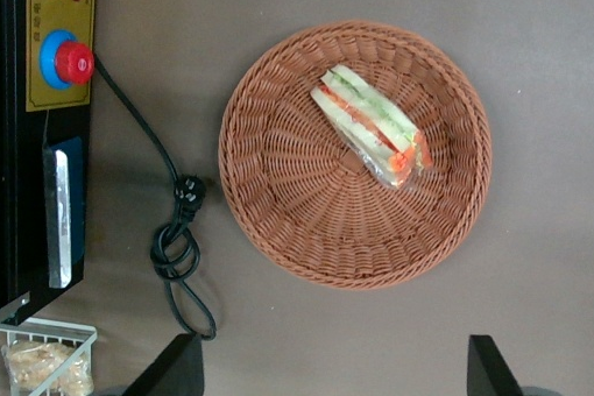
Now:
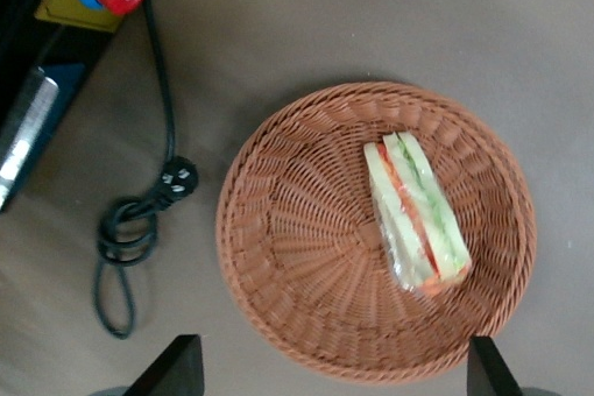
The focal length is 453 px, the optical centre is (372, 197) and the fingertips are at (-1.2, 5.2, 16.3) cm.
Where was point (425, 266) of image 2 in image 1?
[385, 150]
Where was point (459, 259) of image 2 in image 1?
[407, 132]
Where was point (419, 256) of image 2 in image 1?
[378, 145]
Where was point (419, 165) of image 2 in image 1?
[355, 83]
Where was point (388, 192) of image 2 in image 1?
[339, 114]
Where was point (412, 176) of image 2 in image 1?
[353, 93]
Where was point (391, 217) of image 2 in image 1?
[348, 130]
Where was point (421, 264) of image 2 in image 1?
[381, 150]
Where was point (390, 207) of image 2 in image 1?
[345, 124]
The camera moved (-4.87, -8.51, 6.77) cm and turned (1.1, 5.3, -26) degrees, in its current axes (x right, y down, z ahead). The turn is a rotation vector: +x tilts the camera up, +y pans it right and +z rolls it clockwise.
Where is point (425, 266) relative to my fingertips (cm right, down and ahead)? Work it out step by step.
Same point in image 1: (385, 150)
Lens distortion: small
Without the rotation = (385, 150) rotated by (-1.1, -5.3, 26) degrees = (362, 160)
Shift in y = 160 - 266 = -106 px
Pixels from centre = 160 - 197 = -37 px
Depth = (focal length × move down - pixels from centre × move ahead) / shift = (453 × (-8.51) - (-37) × 6.77) / (-106) = (-3855.03 - (-250.49)) / (-106) = -3604.54 / (-106) = 34.0 cm
Right of the camera = (x - centre x) × depth / focal length = (425 - 372) × 34.0 / 453 = 4.0 cm
Down from the camera = (y - centre y) × depth / focal length = (266 - 197) × 34.0 / 453 = 5.2 cm
Offset = (right, down, depth) - fingertips = (4.0, 5.2, 34.0) - (-1.2, 5.2, 16.3) = (5.2, 0.0, 17.7) cm
Would closing now pinch that exact spot? no
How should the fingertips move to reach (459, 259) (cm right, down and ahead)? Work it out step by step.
Same point in image 1: (407, 132)
Lens distortion: small
Without the rotation = (407, 132) rotated by (-1.1, -5.3, 26) degrees = (389, 153)
Shift in y = 153 - 259 = -106 px
Pixels from centre = 153 - 197 = -44 px
Depth = (focal length × move down - pixels from centre × move ahead) / shift = (453 × (-8.51) - (-44) × 6.77) / (-106) = (-3855.03 - (-297.88)) / (-106) = -3557.15 / (-106) = 33.6 cm
Right of the camera = (x - centre x) × depth / focal length = (459 - 372) × 33.6 / 453 = 6.5 cm
Down from the camera = (y - centre y) × depth / focal length = (259 - 197) × 33.6 / 453 = 4.6 cm
Offset = (right, down, depth) - fingertips = (6.5, 4.6, 33.6) - (-1.2, 5.2, 16.3) = (7.7, -0.6, 17.3) cm
Would closing now pinch that exact spot? no
